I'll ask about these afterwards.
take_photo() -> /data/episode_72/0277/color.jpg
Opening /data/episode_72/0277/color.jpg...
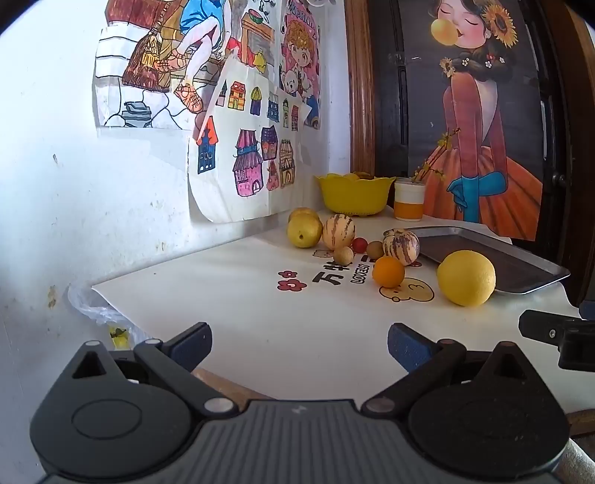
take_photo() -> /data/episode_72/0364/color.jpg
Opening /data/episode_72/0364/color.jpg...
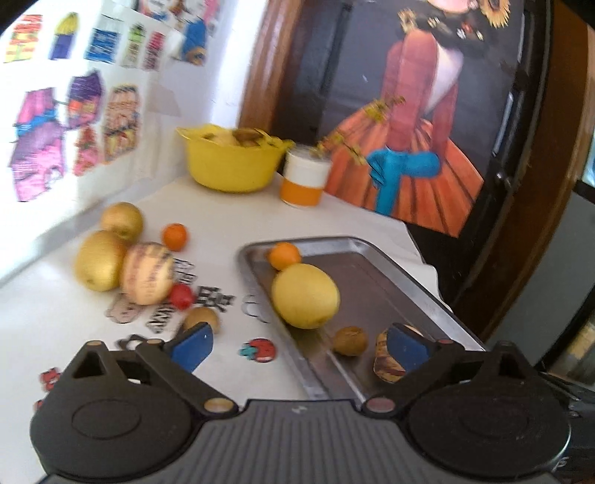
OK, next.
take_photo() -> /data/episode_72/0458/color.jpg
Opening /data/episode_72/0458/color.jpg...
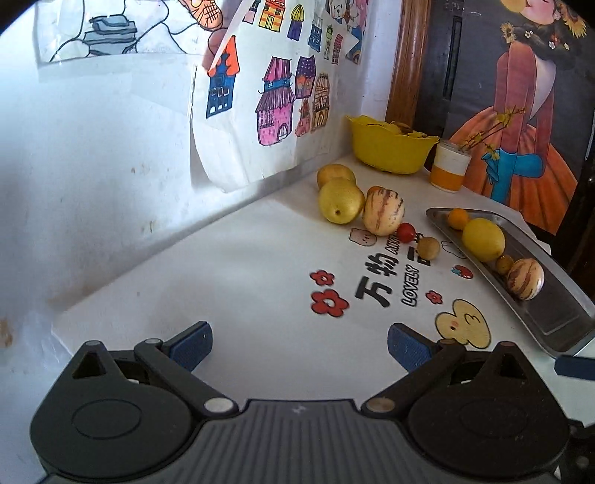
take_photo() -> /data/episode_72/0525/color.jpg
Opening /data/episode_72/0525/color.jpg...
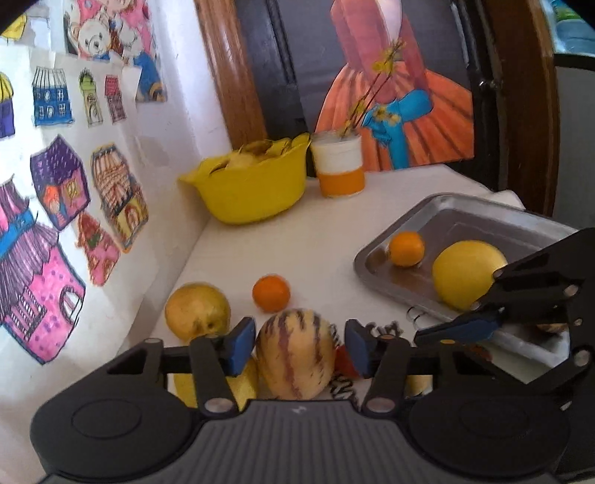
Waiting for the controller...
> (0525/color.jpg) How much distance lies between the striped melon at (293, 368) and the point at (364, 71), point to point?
31.1 inches
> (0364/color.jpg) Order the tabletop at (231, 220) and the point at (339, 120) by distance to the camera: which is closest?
The tabletop at (231, 220)
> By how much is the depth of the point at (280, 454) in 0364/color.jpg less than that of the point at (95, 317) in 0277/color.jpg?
5.1 inches
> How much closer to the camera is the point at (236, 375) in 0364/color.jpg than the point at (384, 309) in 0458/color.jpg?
1.1 inches
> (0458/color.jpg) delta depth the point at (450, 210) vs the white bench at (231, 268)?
7.1 inches
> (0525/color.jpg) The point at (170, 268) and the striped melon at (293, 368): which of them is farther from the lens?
The point at (170, 268)
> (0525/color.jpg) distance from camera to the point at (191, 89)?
17.3 inches
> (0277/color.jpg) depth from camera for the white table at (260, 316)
8.9 inches
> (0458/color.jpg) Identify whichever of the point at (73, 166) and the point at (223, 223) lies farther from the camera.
The point at (223, 223)
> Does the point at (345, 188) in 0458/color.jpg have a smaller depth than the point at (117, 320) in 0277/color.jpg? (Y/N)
N
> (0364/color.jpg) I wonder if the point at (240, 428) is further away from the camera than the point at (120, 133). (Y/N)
N
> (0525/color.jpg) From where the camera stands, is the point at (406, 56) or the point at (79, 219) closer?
The point at (79, 219)
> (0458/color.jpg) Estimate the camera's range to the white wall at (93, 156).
5.2 inches
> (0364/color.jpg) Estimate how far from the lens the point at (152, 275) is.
7.8 inches
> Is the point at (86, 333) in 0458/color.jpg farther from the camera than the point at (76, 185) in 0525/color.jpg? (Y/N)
N
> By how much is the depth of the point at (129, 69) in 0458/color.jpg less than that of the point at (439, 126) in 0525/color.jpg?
24.1 inches
